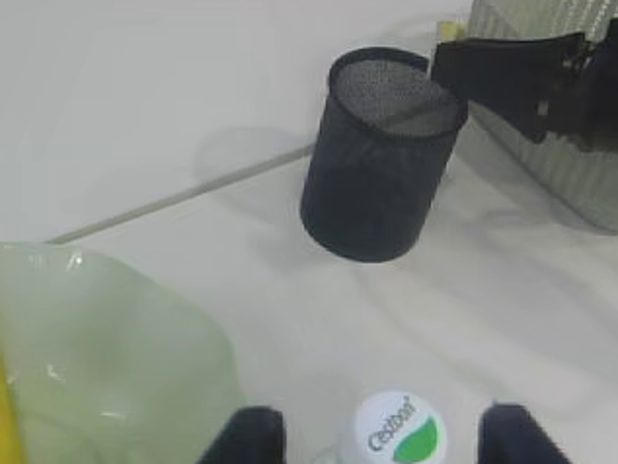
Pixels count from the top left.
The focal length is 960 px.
depth to the surface at [310, 408] ... 51 centimeters
depth of the surface at [149, 47] ... 70 centimeters
viewer distance to the surface at [322, 361] ... 53 centimeters
the surface at [340, 351] vs the surface at [88, 82] closest ... The surface at [340, 351]
camera depth of the surface at [125, 34] ... 70 centimeters
camera depth of the surface at [32, 381] ... 47 centimeters
Euclidean distance the surface at [149, 47] to the surface at [125, 34] ... 2 centimeters
the surface at [310, 408] / the surface at [88, 82] distance ... 29 centimeters
